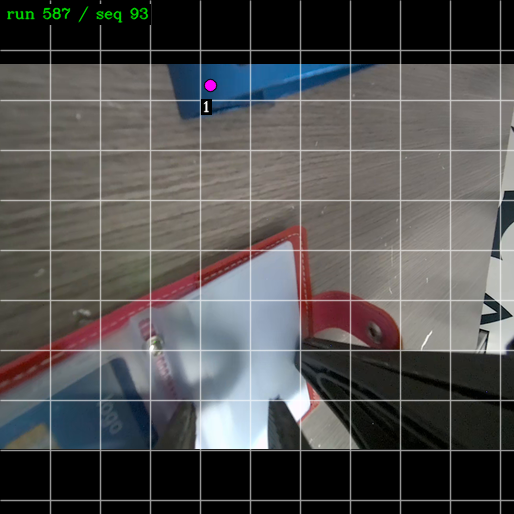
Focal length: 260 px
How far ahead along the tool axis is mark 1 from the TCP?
Estimated 25 millimetres.

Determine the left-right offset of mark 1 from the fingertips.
That's 3 millimetres left.

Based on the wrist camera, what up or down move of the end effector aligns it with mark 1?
Nudge it 97 millimetres up.

